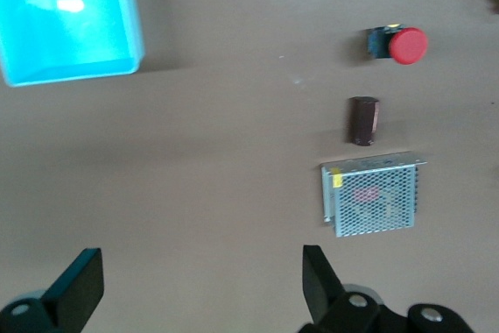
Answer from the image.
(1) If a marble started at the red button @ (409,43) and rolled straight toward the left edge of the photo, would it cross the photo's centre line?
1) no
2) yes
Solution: 2)
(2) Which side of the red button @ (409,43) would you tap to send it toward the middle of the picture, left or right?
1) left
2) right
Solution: 2)
